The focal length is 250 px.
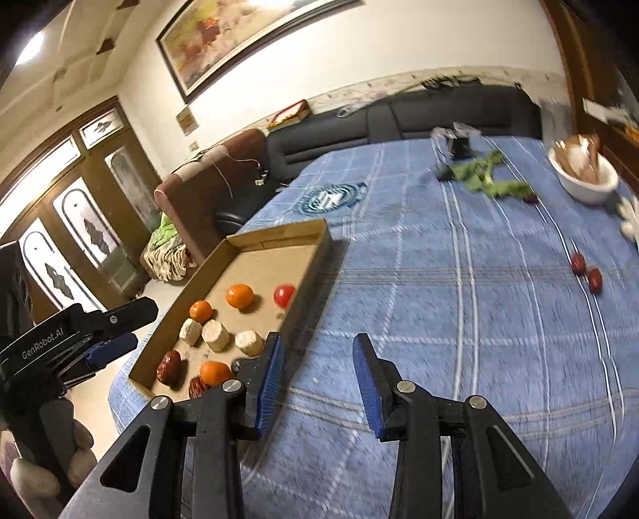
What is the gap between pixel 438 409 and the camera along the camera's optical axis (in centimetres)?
6.7

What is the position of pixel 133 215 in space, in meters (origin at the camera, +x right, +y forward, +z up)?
(-2.477, 2.592, 0.814)

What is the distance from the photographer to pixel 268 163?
168.2 centimetres

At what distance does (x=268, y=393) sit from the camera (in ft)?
0.27

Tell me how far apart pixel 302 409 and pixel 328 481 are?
69 mm

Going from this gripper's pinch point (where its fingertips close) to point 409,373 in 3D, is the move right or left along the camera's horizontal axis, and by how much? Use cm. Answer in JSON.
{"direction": "right", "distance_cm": 7.6}

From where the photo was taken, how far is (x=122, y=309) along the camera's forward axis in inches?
4.73

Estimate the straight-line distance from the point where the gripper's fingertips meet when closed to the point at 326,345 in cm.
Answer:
10.8

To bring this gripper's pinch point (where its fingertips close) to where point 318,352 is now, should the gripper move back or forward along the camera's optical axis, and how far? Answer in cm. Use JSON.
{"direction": "forward", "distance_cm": 10.0}

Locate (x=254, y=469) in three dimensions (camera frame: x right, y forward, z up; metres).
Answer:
(-0.052, 0.154, -0.163)

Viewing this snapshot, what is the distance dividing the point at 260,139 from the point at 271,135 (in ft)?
0.68

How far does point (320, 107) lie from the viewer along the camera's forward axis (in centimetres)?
143.9

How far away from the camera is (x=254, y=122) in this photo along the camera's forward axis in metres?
1.75

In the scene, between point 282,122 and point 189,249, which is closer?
point 282,122

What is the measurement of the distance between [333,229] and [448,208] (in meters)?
0.18

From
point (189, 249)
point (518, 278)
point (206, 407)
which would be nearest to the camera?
point (206, 407)

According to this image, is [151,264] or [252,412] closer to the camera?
[252,412]

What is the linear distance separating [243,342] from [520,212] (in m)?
0.40

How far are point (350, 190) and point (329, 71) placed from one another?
1.40 metres

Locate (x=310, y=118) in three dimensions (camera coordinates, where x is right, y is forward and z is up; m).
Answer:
(-0.032, 1.397, 1.046)

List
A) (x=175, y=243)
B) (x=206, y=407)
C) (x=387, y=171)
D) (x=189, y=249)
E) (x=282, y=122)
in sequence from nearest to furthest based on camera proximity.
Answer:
1. (x=206, y=407)
2. (x=387, y=171)
3. (x=282, y=122)
4. (x=189, y=249)
5. (x=175, y=243)

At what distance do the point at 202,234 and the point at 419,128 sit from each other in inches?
58.11

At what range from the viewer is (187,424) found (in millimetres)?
62

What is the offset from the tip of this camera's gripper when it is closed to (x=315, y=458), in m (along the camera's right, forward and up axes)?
(-0.001, 0.021, -0.104)

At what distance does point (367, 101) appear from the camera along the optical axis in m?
1.13

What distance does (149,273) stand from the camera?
2.55 m

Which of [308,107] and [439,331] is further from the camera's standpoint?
[308,107]
